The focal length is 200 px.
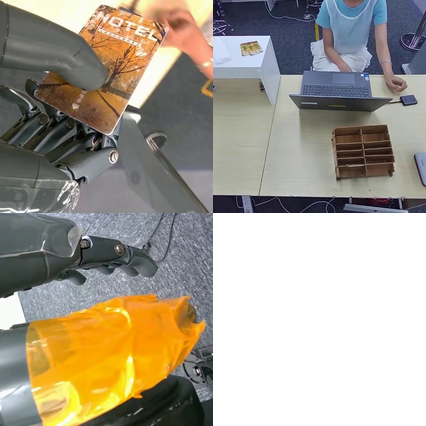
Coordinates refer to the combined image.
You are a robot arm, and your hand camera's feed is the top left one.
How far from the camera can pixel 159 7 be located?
38.6 centimetres

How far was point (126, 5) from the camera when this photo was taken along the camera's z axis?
358 mm

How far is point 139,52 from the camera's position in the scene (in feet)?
0.443

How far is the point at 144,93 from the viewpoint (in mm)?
533

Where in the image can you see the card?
[122,65]

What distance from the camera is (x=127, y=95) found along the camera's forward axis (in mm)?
126

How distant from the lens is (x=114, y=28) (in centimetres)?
14.5

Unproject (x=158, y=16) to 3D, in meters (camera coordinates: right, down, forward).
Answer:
(0.103, -0.180, 0.398)

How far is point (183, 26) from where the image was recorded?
0.389m

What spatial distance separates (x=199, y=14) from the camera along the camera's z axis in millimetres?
432
